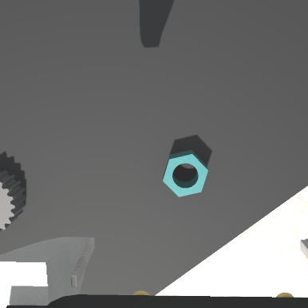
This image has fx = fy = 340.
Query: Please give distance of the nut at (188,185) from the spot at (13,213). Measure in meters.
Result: 0.115 meters
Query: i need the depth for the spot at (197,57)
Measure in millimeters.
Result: 213 millimeters
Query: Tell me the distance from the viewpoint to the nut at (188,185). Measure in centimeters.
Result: 22.1 centimeters
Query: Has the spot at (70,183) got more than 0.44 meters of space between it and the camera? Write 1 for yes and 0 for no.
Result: 0
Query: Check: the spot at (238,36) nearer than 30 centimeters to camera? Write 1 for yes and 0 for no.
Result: 1
